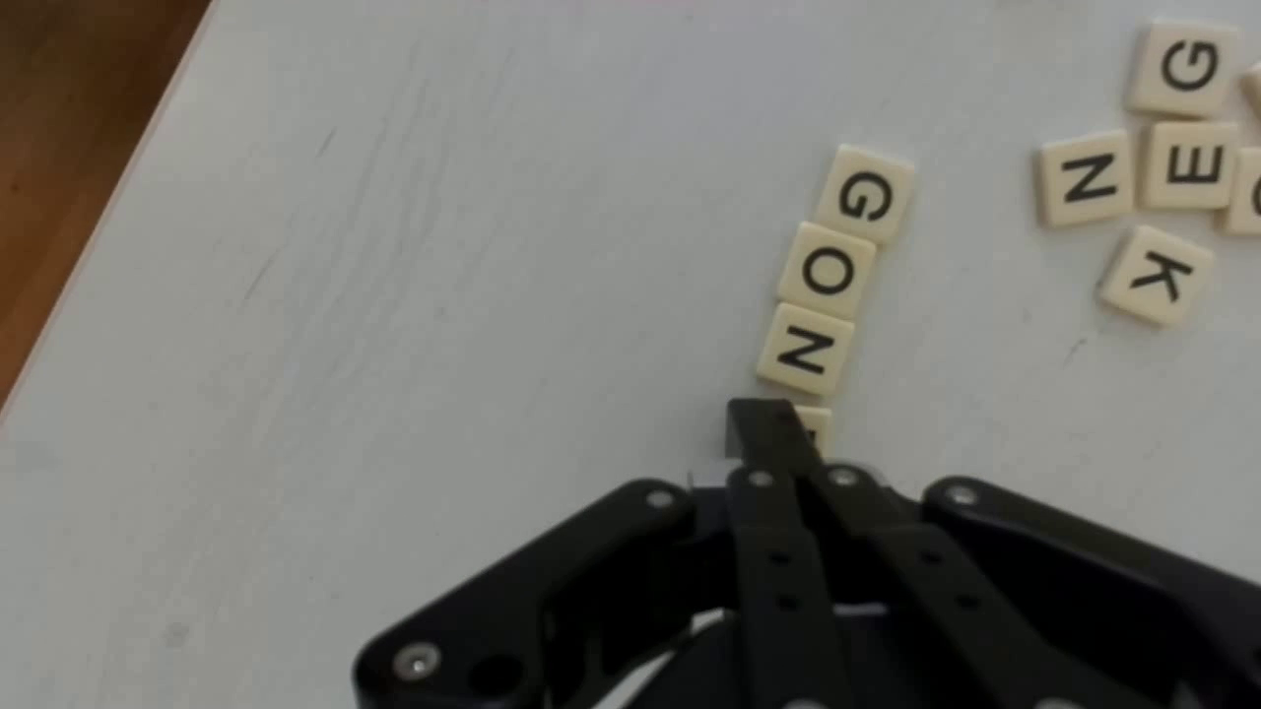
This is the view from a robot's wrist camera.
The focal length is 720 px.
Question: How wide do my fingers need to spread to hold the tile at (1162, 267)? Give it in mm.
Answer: 20 mm, roughly.

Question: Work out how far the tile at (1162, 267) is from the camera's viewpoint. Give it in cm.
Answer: The depth is 16.5 cm.

